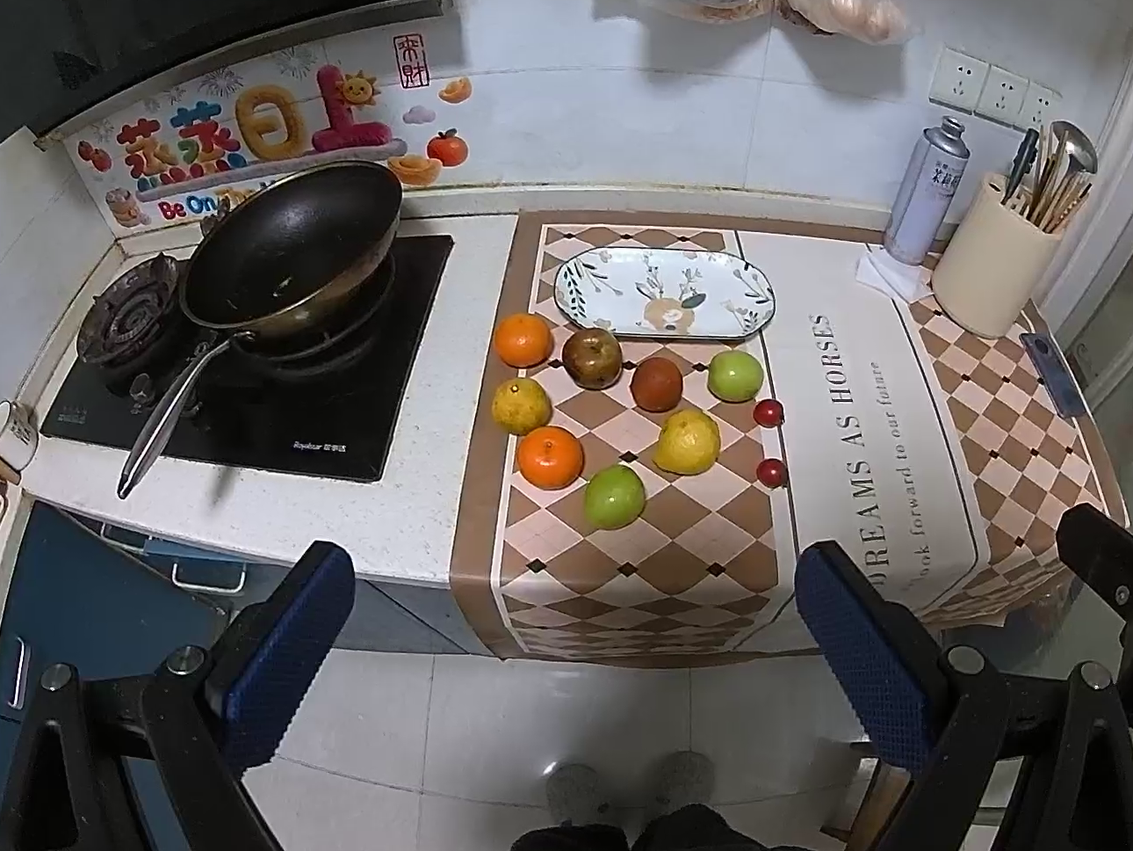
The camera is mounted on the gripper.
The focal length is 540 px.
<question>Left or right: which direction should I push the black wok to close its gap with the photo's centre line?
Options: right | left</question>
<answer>right</answer>
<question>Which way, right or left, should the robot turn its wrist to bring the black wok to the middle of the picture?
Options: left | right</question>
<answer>left</answer>
